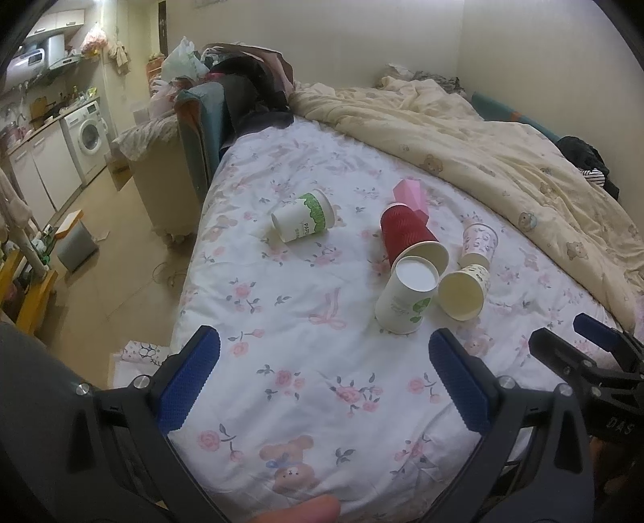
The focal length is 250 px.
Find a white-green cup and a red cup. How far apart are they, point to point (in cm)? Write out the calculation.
White-green cup: pixel (304, 215), depth ≈ 36.6 cm
Red cup: pixel (409, 235), depth ≈ 32.3 cm
Gap across the image ≈ 14.9 cm
Depth gap = 36.6 - 32.3 = 4.3 cm
Distance = sqrt(gap across the image^2 + depth gap^2) = sqrt(14.9^2 + 4.3^2) = 15.5 cm
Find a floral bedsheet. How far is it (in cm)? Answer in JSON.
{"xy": [306, 322], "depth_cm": 29.6}
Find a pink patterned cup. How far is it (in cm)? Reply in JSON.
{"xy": [479, 243], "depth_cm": 35.1}
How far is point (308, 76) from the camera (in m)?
1.299
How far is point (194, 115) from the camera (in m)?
0.430
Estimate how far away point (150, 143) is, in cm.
59.5
